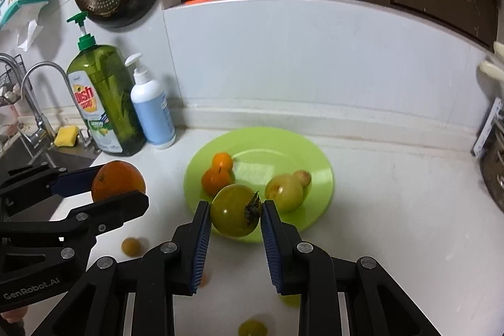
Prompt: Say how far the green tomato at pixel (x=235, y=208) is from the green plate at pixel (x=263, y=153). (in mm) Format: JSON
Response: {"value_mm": 264}

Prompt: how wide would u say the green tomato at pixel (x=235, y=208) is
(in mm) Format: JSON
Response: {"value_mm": 26}

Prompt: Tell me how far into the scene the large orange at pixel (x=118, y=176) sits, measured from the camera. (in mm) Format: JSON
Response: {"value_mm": 125}

